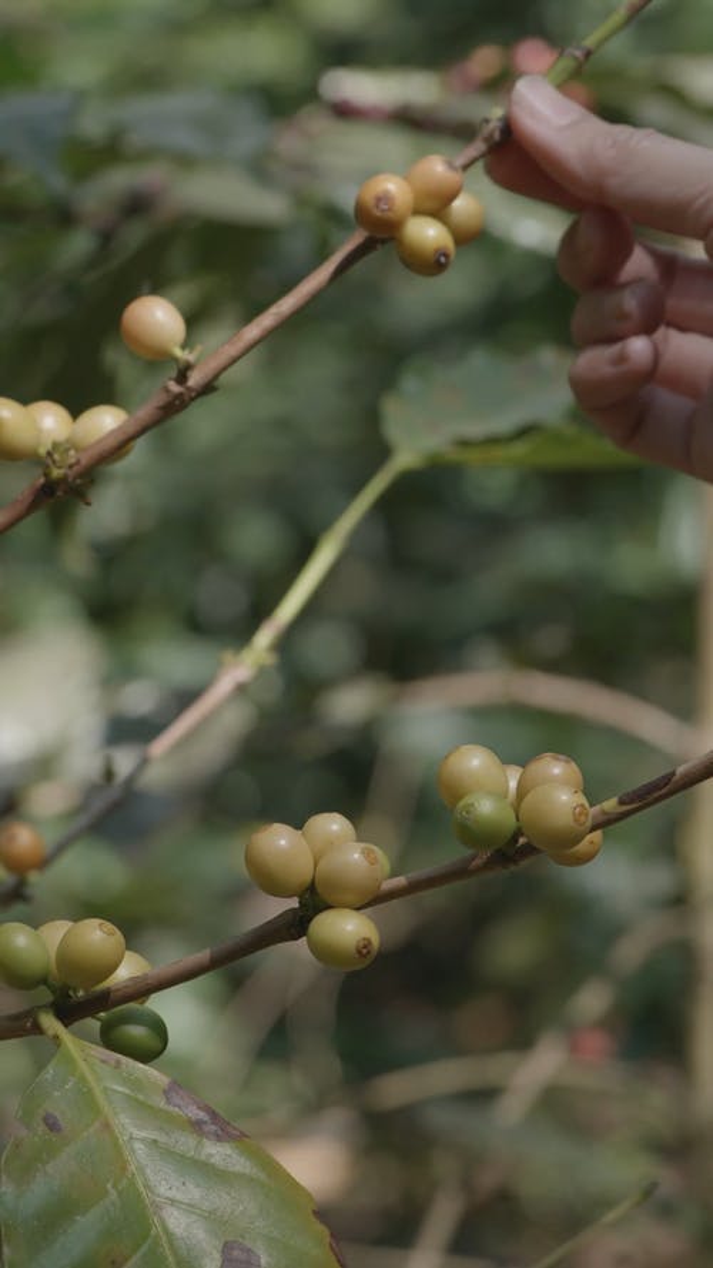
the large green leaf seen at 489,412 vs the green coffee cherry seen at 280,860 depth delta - 25.1 cm
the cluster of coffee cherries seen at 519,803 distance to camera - 41.8 cm
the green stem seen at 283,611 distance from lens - 56.9 cm
